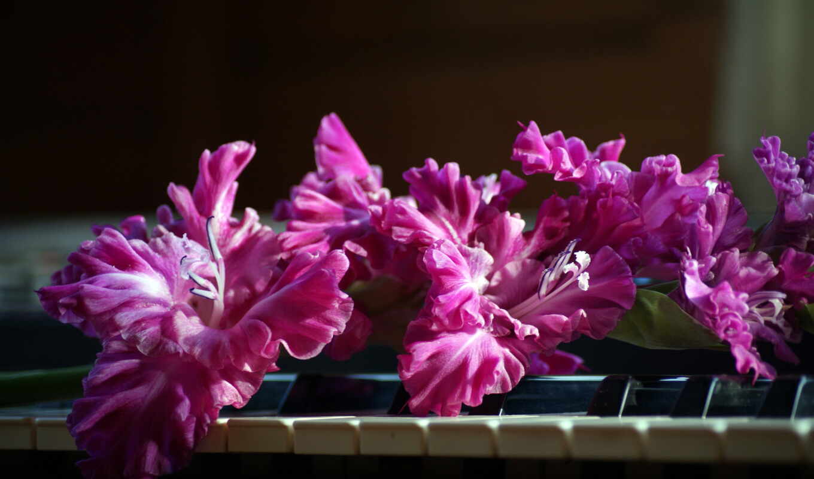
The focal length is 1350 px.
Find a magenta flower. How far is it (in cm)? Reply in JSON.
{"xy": [345, 223], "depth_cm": 51.1}
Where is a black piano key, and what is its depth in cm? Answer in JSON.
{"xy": [542, 397], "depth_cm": 49.1}
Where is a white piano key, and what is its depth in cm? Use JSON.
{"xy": [266, 433], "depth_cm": 45.1}
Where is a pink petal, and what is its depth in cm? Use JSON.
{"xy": [457, 366], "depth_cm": 45.6}
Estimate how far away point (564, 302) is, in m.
0.48
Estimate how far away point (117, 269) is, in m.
0.48
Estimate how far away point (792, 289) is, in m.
0.47
